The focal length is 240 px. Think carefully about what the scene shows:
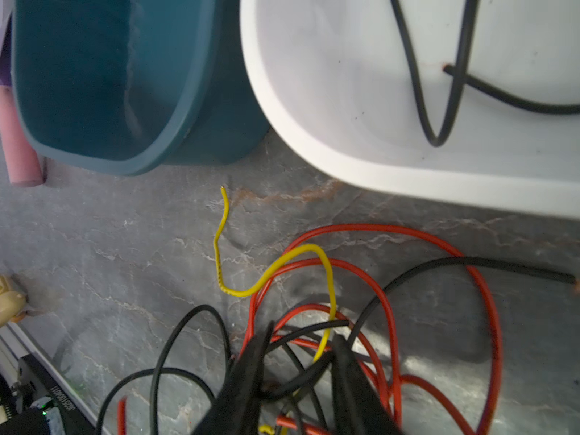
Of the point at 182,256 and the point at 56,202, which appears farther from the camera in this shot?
the point at 56,202

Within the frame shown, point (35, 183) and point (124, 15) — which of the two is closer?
point (124, 15)

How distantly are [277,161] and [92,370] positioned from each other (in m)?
0.285

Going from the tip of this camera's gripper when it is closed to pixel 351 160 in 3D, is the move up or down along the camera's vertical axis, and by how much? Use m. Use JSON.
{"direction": "up", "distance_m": 0.060}

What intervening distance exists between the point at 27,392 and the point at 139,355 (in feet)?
0.711

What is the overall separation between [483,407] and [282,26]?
0.159 metres

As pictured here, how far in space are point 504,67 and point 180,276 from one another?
8.47 inches

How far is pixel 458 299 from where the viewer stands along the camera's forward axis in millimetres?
105

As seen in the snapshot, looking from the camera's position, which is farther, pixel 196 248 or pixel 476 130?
pixel 196 248

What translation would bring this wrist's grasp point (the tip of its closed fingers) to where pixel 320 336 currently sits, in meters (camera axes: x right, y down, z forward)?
(0.016, 0.013, 0.039)

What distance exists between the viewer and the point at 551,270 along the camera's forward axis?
90 millimetres

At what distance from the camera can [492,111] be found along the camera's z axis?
92 millimetres

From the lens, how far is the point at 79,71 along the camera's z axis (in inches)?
6.65

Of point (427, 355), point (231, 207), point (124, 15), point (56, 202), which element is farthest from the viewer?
point (56, 202)

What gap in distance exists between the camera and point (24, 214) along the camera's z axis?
32.3 cm

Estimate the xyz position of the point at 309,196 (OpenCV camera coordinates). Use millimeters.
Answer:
(11, -11, 135)

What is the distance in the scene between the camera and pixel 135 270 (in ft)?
0.707

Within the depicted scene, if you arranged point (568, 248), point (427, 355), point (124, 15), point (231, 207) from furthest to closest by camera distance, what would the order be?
point (124, 15)
point (231, 207)
point (427, 355)
point (568, 248)

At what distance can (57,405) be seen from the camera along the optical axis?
0.909 feet

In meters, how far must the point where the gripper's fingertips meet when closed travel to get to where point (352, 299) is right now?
0.044

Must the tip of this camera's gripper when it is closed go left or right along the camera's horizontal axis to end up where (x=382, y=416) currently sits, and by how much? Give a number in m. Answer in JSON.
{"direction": "right", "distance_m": 0.018}

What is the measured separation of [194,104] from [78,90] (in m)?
0.150

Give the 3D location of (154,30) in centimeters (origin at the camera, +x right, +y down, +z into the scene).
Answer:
(-10.2, -13.2, 18.1)

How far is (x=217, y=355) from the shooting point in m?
0.174

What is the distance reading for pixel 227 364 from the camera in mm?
169

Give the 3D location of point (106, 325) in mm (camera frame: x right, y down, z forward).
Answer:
(-176, 96, 242)
